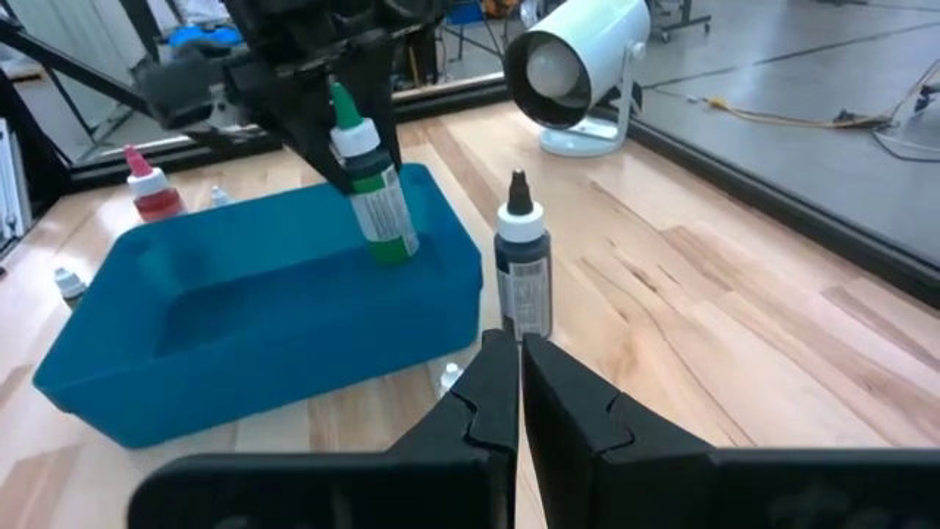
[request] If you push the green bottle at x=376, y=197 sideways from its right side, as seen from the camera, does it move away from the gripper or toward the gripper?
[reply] away from the gripper
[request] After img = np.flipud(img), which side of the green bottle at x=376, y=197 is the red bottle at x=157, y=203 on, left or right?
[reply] left
